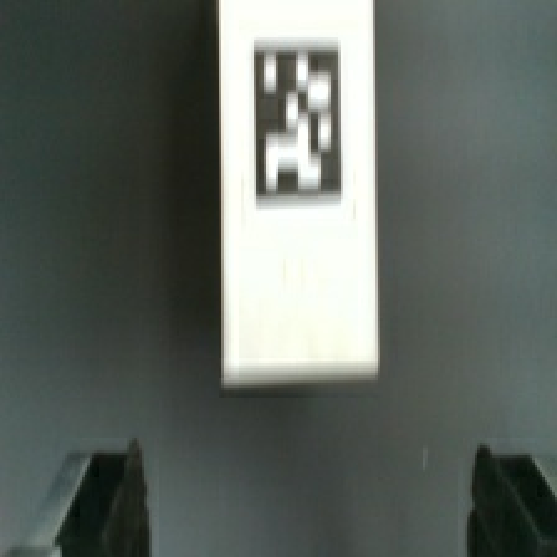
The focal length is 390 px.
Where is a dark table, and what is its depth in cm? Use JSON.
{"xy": [88, 225], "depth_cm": 11.9}
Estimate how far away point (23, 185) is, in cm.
11.8
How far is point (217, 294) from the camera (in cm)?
12.1
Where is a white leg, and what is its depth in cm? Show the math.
Pixel: (299, 220)
Edges: (223, 194), (377, 192)
Span in the image = √((377 − 223)² + (194 − 192)²) = 154 px
True span ≈ 3.5 cm
Depth = focal length × true span ÷ span in the image = 390 × 3.5 ÷ 154 = 8.9 cm
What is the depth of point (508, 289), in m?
0.128
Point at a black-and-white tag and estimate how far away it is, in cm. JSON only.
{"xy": [299, 120], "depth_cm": 8.9}
